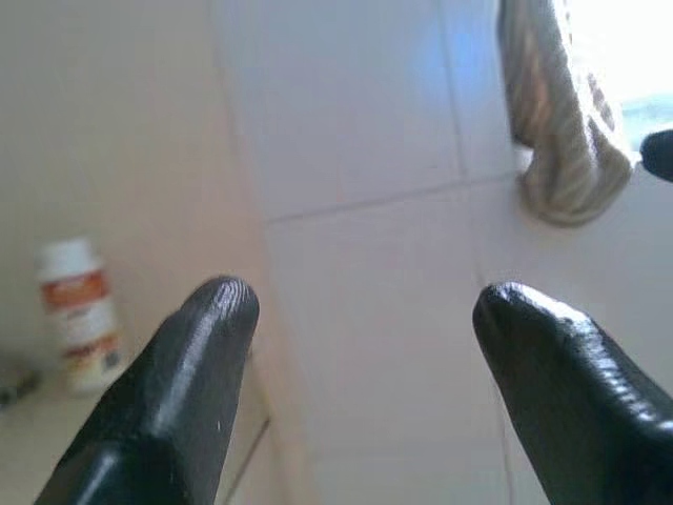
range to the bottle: 40.3 cm
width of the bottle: 6.5 cm
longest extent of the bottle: 14.7 cm
